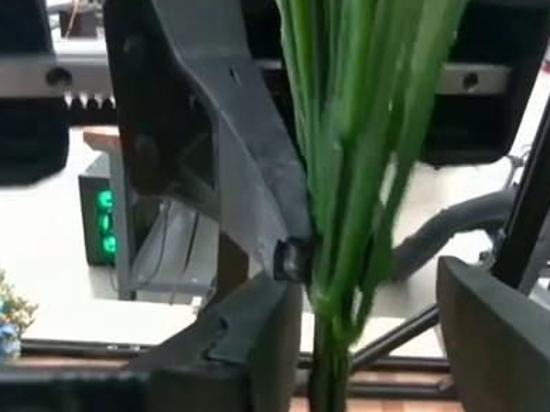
Left or right of the claw is the stems seen at 332,293?
(A) right (B) left
(B) left
